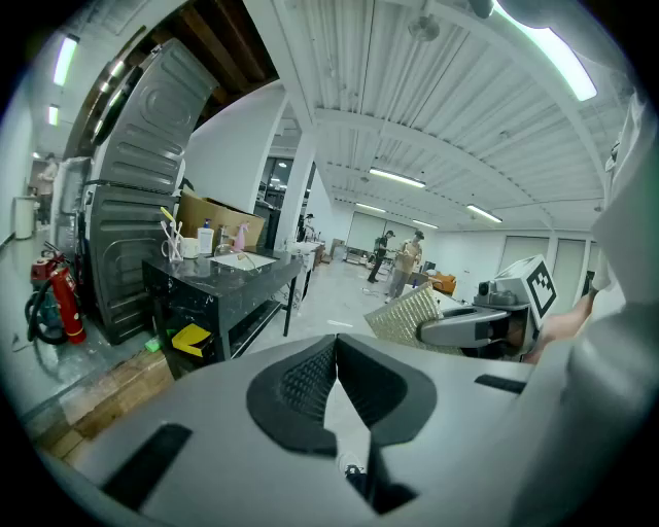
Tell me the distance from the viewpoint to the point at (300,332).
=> About 1.57m from the camera.
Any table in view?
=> yes
